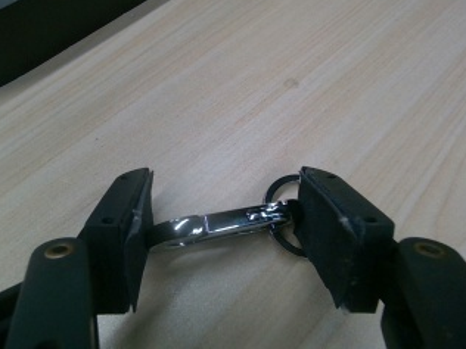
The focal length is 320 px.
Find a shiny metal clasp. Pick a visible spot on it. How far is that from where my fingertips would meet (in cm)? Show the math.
Where the fingertips would meet: pixel (222, 193), depth ≈ 11.4 cm
Shiny metal clasp: pixel (182, 231), depth ≈ 8.2 cm
Forward = object depth - fingertip depth = 8.2 - 11.4 = -3.2 cm
Right of the fingertips ≈ -1.3 cm
Down from the fingertips ≈ 0.8 cm
Straight-line distance = sqrt(forward^2 + right^2 + down^2) = sqrt((-3.2)^2 + (-1.3)^2 + 0.8^2) = 3.5 cm
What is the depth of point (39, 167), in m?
0.120
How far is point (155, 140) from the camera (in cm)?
12.6
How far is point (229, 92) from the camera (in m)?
0.137
